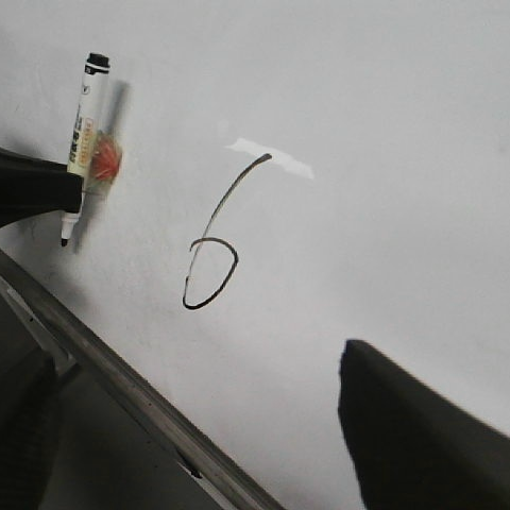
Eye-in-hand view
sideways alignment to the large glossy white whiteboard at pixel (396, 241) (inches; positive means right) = +4
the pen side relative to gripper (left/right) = left
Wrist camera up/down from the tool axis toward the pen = up
